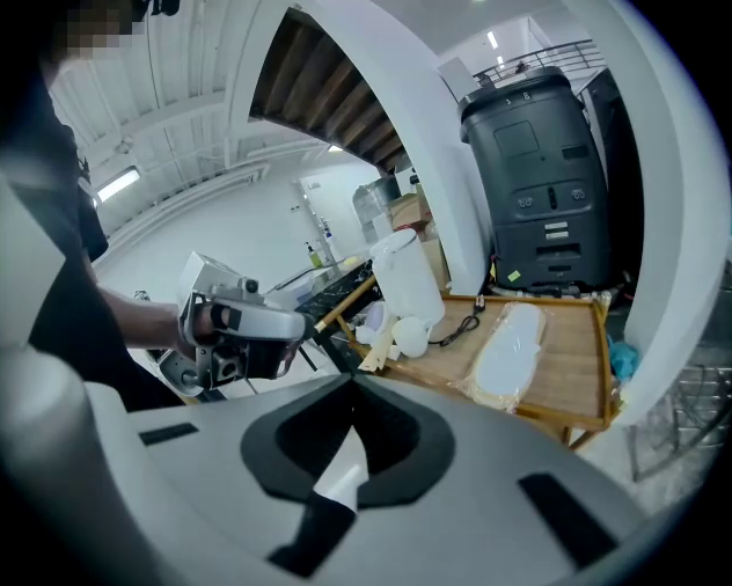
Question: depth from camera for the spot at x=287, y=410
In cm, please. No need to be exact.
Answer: around 6 cm

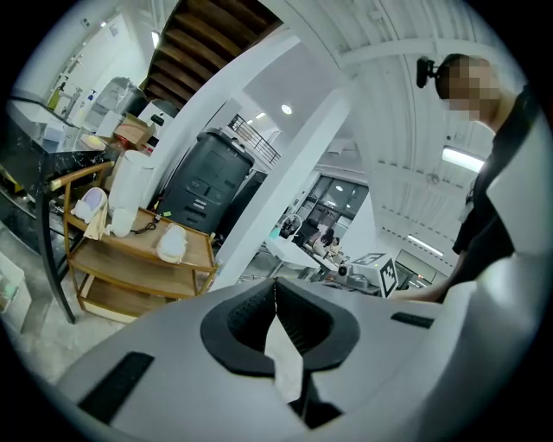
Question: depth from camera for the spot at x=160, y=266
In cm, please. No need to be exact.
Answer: around 54 cm

